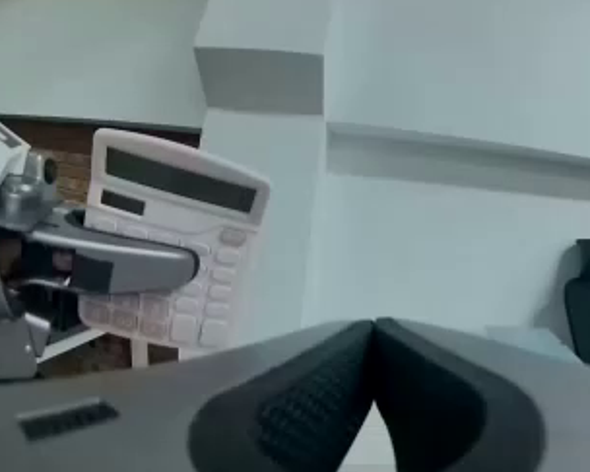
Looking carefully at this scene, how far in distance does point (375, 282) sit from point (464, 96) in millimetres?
752

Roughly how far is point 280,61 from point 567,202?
1.28 metres

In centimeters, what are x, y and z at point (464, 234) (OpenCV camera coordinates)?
(63.8, 1.4, 99.7)

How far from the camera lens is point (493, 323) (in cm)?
100.0

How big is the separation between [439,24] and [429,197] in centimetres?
66.9

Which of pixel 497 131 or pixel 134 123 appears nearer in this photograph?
pixel 497 131

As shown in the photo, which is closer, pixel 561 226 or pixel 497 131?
pixel 497 131

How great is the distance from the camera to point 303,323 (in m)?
0.94

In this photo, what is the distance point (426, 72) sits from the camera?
821mm

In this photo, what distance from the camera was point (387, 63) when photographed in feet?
2.76

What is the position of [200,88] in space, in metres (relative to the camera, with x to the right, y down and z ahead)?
(-0.370, -0.522, 1.005)

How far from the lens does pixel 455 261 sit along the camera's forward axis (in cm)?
101.2

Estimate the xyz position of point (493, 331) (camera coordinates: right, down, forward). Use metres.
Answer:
(0.675, 0.373, 0.888)

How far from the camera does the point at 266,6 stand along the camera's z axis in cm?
73.7

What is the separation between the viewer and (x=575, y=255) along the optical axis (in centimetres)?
91.2

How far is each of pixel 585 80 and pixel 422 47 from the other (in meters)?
0.74

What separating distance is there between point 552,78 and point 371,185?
853mm

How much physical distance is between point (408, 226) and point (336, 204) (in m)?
0.28

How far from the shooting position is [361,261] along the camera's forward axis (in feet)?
3.51

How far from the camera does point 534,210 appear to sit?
0.94m

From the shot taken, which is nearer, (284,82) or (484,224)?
(284,82)
